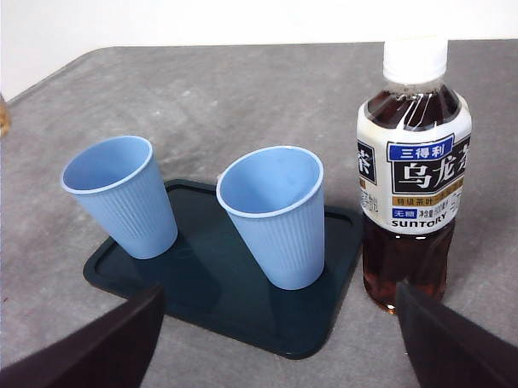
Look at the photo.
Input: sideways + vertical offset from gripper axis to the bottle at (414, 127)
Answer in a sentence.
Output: To face the bottle at (414, 127) head-on, the hand should translate 6.8 cm right and 3.7 cm up.
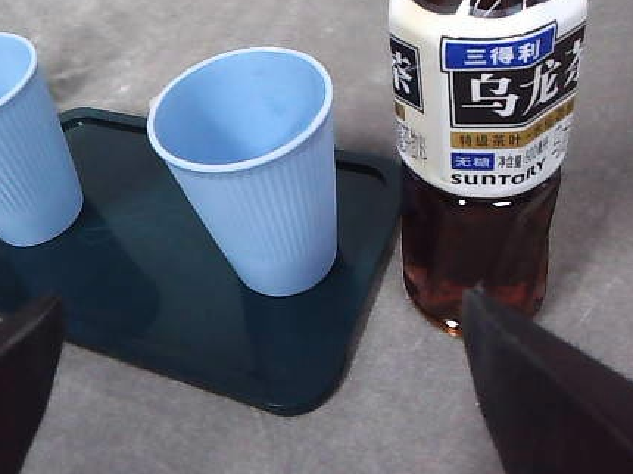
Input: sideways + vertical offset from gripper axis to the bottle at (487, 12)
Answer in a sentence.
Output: To face the bottle at (487, 12) head-on, the hand should translate 6.6 cm right and 4.0 cm up.
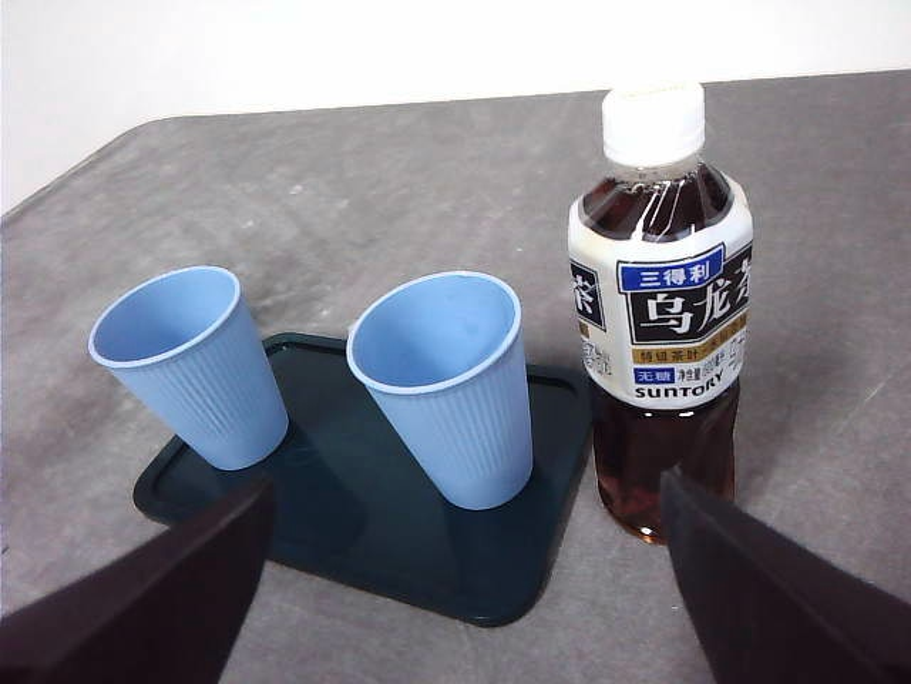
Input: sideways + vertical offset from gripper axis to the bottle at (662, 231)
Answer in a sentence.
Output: To face the bottle at (662, 231) head-on, the hand should translate 6.1 cm right and 3.1 cm up.
